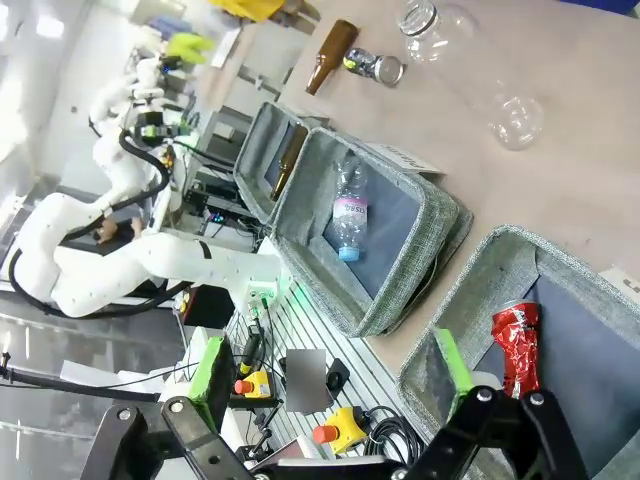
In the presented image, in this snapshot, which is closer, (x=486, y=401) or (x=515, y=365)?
(x=486, y=401)

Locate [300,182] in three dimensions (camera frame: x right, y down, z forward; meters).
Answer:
(-0.036, -0.114, 0.633)

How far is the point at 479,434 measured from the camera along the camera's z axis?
3.25 inches

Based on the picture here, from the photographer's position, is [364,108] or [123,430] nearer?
[123,430]

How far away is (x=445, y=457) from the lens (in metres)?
0.07

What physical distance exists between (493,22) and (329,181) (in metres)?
0.40

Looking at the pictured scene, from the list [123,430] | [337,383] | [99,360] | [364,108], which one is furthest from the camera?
[99,360]

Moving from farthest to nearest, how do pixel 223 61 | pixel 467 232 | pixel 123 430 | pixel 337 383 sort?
1. pixel 223 61
2. pixel 337 383
3. pixel 467 232
4. pixel 123 430

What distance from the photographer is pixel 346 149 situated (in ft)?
2.06

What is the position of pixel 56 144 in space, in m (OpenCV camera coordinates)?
(-3.718, -1.447, 4.014)

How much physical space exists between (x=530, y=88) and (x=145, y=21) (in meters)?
5.09

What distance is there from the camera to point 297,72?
94.1cm

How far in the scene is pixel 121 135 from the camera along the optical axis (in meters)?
0.82

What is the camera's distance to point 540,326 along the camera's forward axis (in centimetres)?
33.4

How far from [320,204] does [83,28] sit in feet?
16.26

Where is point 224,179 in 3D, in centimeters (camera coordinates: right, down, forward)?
(-69.4, -49.0, 253.1)

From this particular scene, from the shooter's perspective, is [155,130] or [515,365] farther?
[155,130]

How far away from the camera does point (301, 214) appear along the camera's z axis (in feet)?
2.19

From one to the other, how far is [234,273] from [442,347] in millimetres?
905

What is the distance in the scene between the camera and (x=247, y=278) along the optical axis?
3.263 ft

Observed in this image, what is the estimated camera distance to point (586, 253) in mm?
312

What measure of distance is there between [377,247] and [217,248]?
55.9cm

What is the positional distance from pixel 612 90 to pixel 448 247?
0.30 metres
